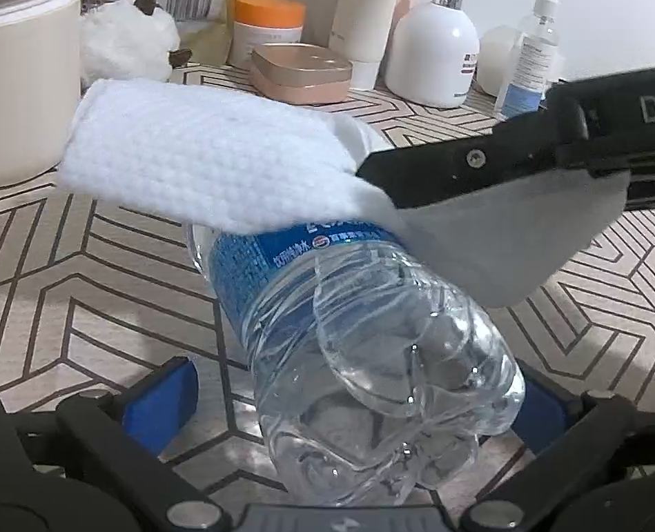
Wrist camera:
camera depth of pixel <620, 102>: 9cm
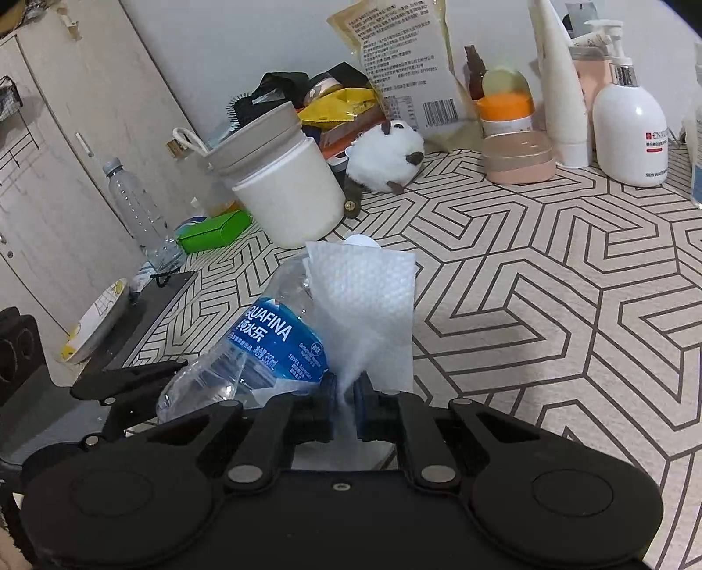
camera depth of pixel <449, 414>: 9cm
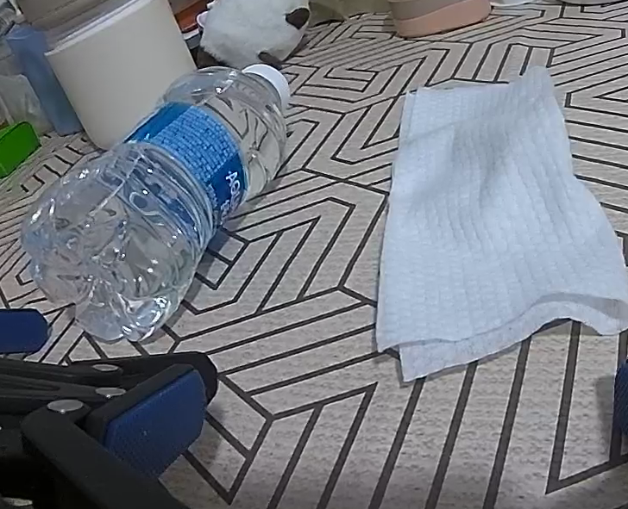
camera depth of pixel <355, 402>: 18cm
